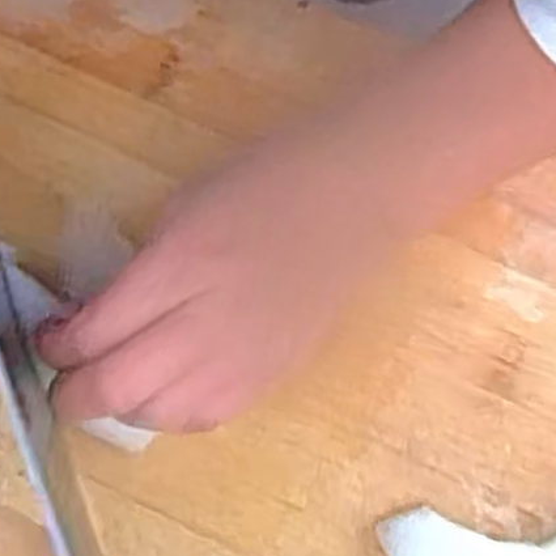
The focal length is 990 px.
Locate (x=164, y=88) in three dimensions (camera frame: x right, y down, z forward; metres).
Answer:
(-0.042, -0.071, 0.367)

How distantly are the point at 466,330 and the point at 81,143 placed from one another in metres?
0.155

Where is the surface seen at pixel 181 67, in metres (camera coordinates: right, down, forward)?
(-0.036, -0.079, 0.369)

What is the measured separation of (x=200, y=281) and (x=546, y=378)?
135mm

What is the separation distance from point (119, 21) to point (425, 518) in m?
0.214

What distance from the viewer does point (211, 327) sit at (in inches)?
11.50

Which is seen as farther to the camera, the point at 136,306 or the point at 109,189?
the point at 109,189

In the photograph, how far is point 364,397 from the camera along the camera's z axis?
1.148ft

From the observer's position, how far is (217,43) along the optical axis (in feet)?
1.219

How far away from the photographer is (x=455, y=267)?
1.162 ft

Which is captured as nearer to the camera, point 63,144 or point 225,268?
point 225,268

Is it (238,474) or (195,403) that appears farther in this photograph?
(238,474)

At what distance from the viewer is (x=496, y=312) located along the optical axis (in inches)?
13.91

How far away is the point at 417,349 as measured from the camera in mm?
353

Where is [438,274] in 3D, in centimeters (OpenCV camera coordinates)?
(5.7, -0.1, 35.4)

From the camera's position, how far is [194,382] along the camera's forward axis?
295 millimetres

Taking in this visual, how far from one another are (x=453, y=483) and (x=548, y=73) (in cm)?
14.6

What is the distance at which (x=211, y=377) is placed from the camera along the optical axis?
29.7 centimetres

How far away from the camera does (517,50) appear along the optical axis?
280mm

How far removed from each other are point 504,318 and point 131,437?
0.137m

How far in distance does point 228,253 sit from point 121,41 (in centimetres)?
12.3
